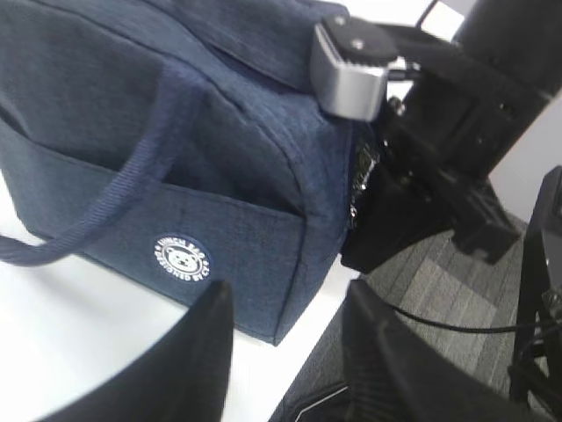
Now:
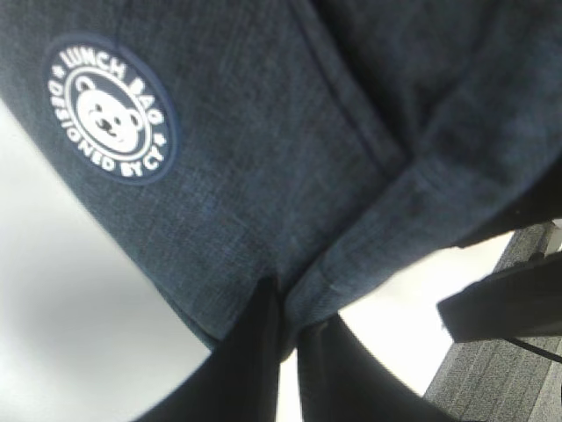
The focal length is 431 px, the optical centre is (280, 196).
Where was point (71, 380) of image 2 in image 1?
[89, 356]
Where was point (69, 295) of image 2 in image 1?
[84, 312]
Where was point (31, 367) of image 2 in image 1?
[67, 352]
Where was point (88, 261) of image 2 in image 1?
[93, 293]
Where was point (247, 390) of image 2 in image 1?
on the gripper
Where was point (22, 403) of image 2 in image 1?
[64, 370]
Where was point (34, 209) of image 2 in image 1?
[61, 269]
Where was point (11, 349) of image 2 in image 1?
[56, 343]
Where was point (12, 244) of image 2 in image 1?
[51, 289]
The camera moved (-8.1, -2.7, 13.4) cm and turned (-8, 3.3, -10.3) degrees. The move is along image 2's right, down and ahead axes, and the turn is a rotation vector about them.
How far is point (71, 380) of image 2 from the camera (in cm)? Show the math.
Same point in image 1: (89, 356)
Lens distortion: small
With the camera's turn undone = (89, 356) rotated by (8, -3.3, 10.3) degrees = (46, 256)
Parallax in y = 256 - 380 = -124 px
Pixels from centre = 256 - 196 = 60 px
Depth = (focal length × move down - pixels from centre × move ahead) / parallax = (431 × (-2.7) - 60 × 13.4) / (-124) = (-1163.7 - 804) / (-124) = -1967.7 / (-124) = 15.9 cm
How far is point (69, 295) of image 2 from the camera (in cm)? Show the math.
Same point in image 1: (84, 312)
Lens distortion: small
With the camera's turn undone = (84, 312) rotated by (8, -3.3, 10.3) degrees = (45, 213)
Parallax in y = 213 - 295 = -82 px
Pixels from centre = 213 - 196 = 17 px
Depth = (focal length × move down - pixels from centre × move ahead) / parallax = (431 × (-2.7) - 17 × 13.4) / (-82) = (-1163.7 - 227.8) / (-82) = -1391.5 / (-82) = 17.0 cm
